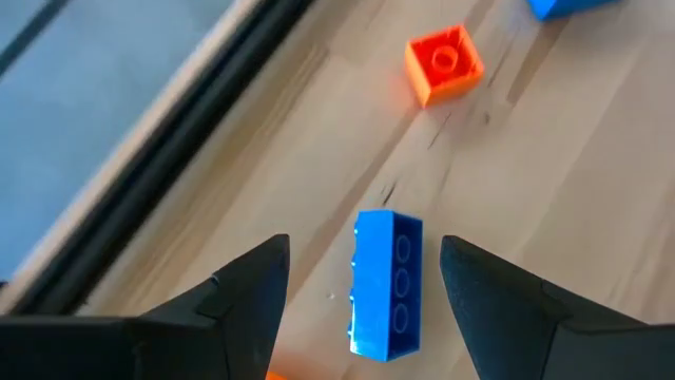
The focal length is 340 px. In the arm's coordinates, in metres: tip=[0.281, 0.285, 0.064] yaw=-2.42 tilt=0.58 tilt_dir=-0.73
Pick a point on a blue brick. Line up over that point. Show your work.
Blue brick: at (386, 282)
Going straight down, the gripper lands at: (371, 258)
Offset right in the image ≈ 0.007 m
Offset up in the image ≈ -0.010 m
Image right, in the arm's axes = (cos(yaw), sin(yaw)) = (cos(-2.42), sin(-2.42)) = (-0.751, -0.661)
Image up, in the arm's axes = (-sin(yaw), cos(yaw)) = (0.661, -0.751)
Move = offset right × image right + offset up × image up = 0.007 × (-0.751, -0.661) + (-0.010) × (0.661, -0.751) = (-0.012, 0.003) m
Goal = tip + move = (0.281, 0.285) + (-0.012, 0.003) = (0.269, 0.288) m
Length of the move = √((-0.012)² + 0.003²) = 0.012 m
Already lined up (within 0.02 m)? 0.012 < 0.02, so yes
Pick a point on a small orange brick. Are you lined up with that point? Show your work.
Small orange brick: at (444, 63)
Going straight down, the gripper lands at: (371, 258)
Offset right in the image ≈ 0.043 m
Offset up in the image ≈ 0.103 m
Image right, in the arm's axes = (cos(yaw), sin(yaw)) = (cos(-2.42), sin(-2.42)) = (-0.751, -0.661)
Image up, in the arm's axes = (-sin(yaw), cos(yaw)) = (0.661, -0.751)
Move = offset right × image right + offset up × image up = 0.043 × (-0.751, -0.661) + 0.103 × (0.661, -0.751) = (0.036, -0.106) m
Goal = tip + move = (0.281, 0.285) + (0.036, -0.106) = (0.317, 0.179) m
Length of the move = √(0.036² + (-0.106)²) = 0.112 m
Lined up (within 0.02 m)? 0.112 ≥ 0.02, so no
